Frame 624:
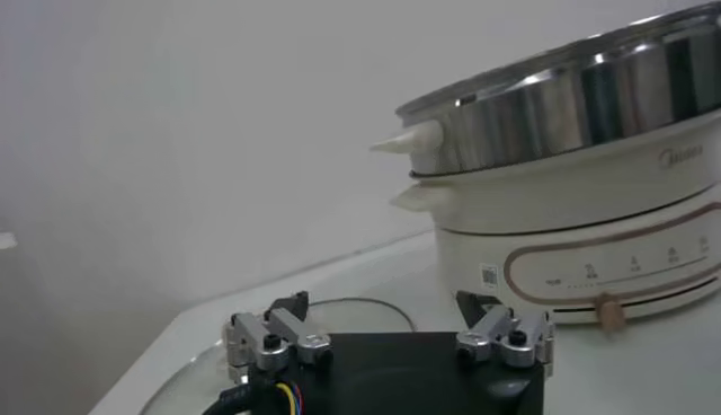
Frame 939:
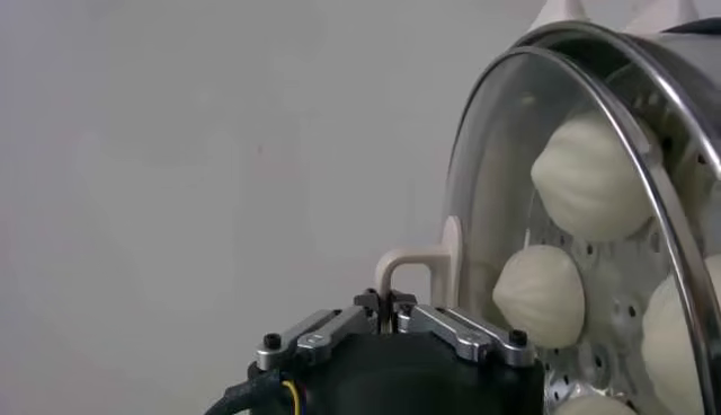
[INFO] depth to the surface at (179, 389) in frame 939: 530 millimeters
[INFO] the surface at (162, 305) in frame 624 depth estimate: 690 millimeters
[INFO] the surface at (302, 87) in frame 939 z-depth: 526 millimeters
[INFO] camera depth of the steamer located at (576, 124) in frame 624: 256 millimeters
